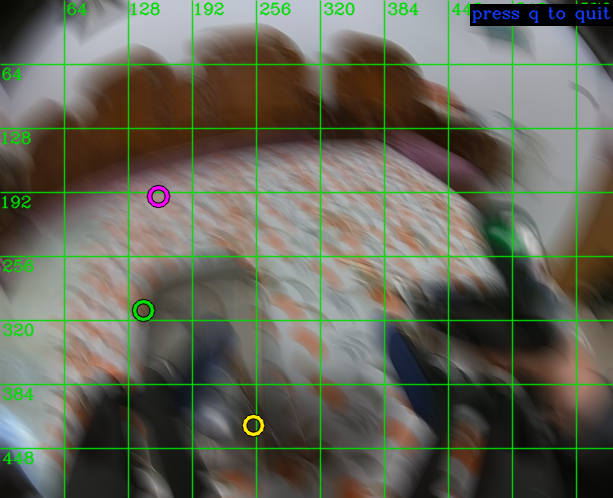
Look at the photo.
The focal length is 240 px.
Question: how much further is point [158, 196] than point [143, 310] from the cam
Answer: about 27.1 centimetres

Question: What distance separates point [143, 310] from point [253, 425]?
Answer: about 15.3 centimetres

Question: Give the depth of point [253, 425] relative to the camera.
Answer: about 16.7 centimetres

